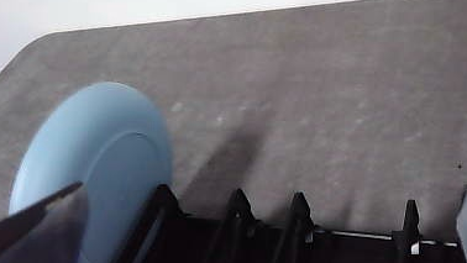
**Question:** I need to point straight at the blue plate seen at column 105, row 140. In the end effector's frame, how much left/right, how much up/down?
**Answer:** 135 millimeters left, then 127 millimeters down.

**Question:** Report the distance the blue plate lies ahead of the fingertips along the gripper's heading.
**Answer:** Approx. 287 millimeters.

